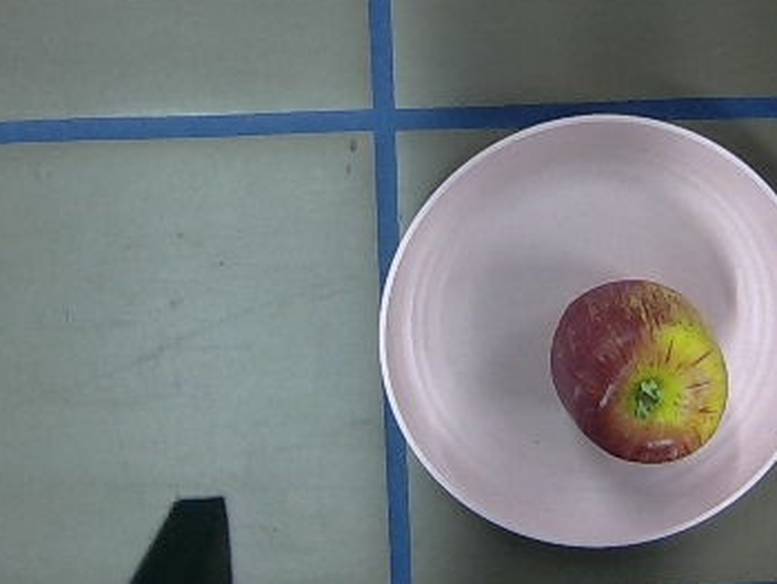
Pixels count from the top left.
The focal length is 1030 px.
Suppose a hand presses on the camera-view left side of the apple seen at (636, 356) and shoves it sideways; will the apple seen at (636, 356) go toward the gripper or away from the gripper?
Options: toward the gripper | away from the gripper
away from the gripper
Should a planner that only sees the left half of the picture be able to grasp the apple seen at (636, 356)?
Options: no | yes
no
